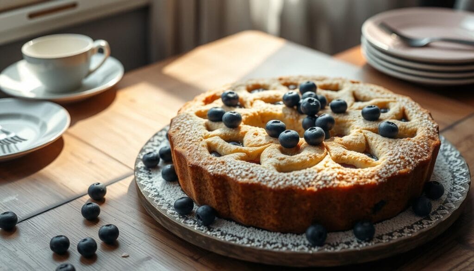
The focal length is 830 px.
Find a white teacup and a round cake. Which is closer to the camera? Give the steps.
White teacup: pixel (63, 59), depth ~ 101.3 cm
Round cake: pixel (302, 167), depth ~ 78.8 cm
Comparison: 78.8 < 101.3
Closer to the camera: round cake
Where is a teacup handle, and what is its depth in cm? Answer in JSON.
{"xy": [96, 50], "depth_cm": 106.7}
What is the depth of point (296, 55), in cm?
118.6
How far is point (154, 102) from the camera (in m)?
1.049
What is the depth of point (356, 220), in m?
0.767
